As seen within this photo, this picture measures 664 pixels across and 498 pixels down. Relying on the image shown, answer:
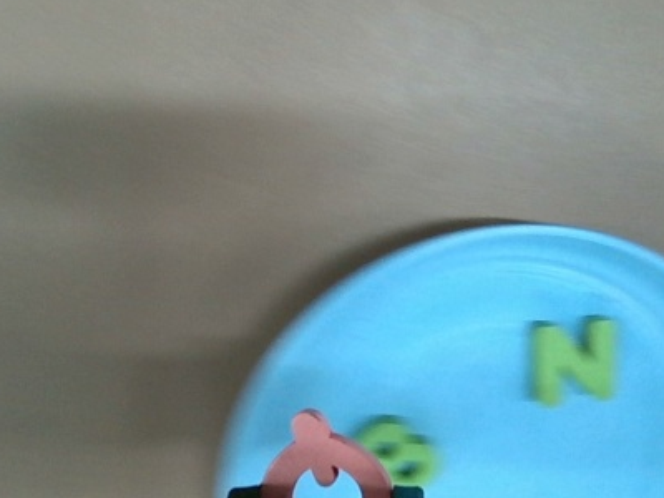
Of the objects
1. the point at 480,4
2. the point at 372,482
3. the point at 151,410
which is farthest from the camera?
the point at 151,410

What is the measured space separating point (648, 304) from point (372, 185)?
0.107 metres

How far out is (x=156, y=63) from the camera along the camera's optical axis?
208 mm

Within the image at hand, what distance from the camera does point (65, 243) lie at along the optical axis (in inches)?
8.59

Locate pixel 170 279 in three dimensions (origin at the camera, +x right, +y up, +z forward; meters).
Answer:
(-0.055, -0.011, 0.222)

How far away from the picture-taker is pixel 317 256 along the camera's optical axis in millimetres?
222

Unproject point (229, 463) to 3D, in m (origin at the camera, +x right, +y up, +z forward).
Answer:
(-0.034, -0.072, 0.214)

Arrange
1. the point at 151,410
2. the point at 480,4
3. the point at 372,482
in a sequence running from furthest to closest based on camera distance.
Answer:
the point at 151,410 → the point at 480,4 → the point at 372,482

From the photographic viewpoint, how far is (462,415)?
9.11 inches

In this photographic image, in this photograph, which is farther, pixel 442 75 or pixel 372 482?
pixel 442 75

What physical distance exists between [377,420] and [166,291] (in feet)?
0.286

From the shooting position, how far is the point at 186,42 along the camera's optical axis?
20.7 centimetres

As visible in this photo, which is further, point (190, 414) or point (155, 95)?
point (190, 414)

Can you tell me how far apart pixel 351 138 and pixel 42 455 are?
15.8 cm

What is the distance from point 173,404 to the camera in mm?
231

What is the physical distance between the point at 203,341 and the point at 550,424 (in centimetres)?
13.1

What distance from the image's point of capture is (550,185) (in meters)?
0.221

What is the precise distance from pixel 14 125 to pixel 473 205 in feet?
0.497

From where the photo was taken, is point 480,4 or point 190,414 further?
point 190,414

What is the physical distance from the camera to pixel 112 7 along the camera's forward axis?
0.204 meters

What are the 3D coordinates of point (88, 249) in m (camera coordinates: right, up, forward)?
(-0.081, -0.001, 0.219)

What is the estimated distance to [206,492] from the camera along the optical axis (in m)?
0.239

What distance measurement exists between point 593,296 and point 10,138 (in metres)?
0.201
